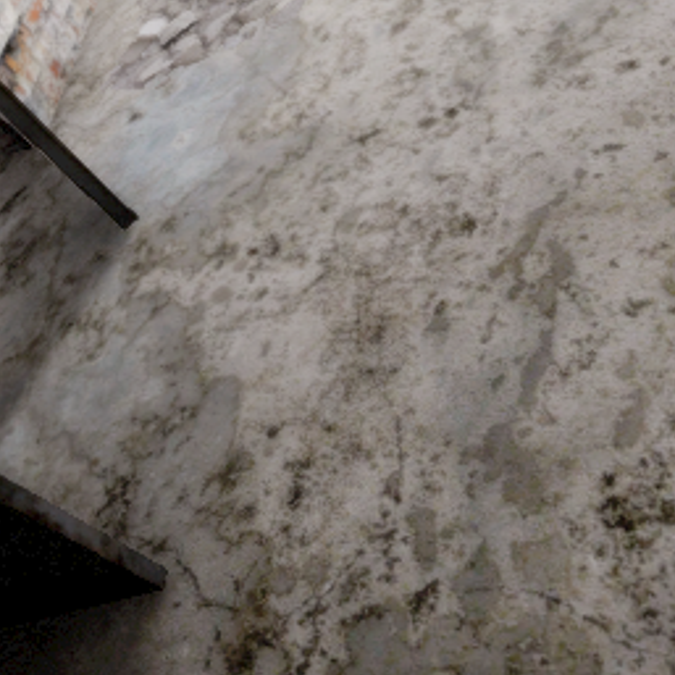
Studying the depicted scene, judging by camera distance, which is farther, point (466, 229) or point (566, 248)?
point (466, 229)

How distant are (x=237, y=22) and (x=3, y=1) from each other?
1.20 metres

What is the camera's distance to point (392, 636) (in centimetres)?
157

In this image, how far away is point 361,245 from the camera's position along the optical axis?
2316 mm

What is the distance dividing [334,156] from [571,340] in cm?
116

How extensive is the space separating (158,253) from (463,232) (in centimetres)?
116

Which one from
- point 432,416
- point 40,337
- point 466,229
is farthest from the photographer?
point 40,337

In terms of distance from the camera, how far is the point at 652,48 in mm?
2159

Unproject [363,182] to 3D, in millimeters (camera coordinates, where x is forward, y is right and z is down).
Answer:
(2481, 87, -447)

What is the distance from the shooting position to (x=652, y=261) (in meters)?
1.76

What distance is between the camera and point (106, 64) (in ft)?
13.5

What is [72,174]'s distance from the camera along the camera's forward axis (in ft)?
9.46

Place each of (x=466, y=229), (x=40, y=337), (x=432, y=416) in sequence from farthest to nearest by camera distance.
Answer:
(x=40, y=337) → (x=466, y=229) → (x=432, y=416)

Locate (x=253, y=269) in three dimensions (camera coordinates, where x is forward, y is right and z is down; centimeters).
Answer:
(252, -24, -19)

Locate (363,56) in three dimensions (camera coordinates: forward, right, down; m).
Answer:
(2.91, 0.10, -0.95)

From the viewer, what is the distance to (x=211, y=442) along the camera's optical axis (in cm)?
217

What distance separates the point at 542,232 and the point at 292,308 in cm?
71

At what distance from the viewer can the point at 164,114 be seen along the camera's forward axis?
346 centimetres

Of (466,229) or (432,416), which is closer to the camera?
(432,416)

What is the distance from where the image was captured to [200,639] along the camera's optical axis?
1814 millimetres

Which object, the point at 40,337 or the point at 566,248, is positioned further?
the point at 40,337

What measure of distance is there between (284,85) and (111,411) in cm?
135

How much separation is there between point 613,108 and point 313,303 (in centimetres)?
92
